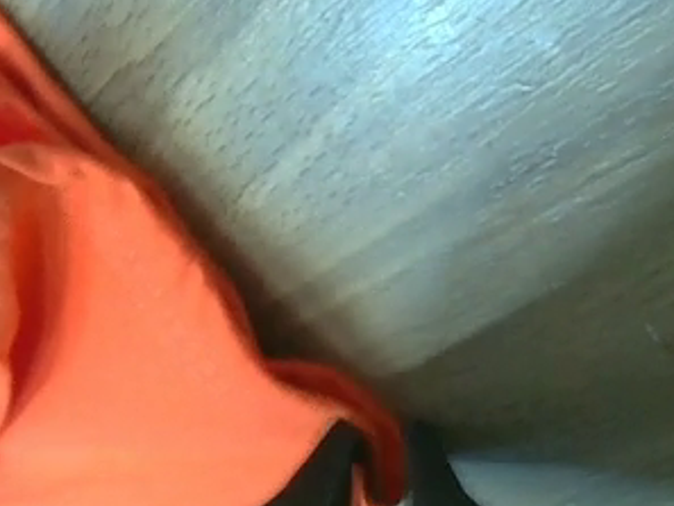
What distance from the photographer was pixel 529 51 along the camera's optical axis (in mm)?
105

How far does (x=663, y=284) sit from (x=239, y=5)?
0.07 metres

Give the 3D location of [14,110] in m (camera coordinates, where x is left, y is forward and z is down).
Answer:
(0.049, 0.144, -0.022)

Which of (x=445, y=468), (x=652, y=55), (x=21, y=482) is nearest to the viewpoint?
(x=652, y=55)

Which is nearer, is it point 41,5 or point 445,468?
point 445,468

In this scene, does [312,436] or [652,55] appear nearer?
[652,55]

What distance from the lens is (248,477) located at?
17.4 centimetres

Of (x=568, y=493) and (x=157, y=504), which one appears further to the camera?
(x=157, y=504)

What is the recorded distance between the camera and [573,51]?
0.10m

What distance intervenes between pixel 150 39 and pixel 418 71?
1.73 inches

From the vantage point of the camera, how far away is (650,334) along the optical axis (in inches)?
4.52

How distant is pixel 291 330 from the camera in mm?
153

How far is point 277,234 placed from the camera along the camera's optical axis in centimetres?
14.3

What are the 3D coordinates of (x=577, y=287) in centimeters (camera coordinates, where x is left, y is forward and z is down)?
(-3.2, 11.7, 0.5)

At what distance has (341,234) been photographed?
13.6 centimetres

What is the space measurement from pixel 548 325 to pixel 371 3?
4.9 cm

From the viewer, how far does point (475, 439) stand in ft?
0.47

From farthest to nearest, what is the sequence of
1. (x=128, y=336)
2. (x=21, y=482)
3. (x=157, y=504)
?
(x=21, y=482) → (x=157, y=504) → (x=128, y=336)

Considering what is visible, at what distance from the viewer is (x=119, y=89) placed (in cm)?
14.5

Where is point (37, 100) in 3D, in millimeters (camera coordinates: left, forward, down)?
(48, 150, -24)

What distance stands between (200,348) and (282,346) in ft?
0.05

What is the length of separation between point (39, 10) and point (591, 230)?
0.09m

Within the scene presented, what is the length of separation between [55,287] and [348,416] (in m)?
0.06
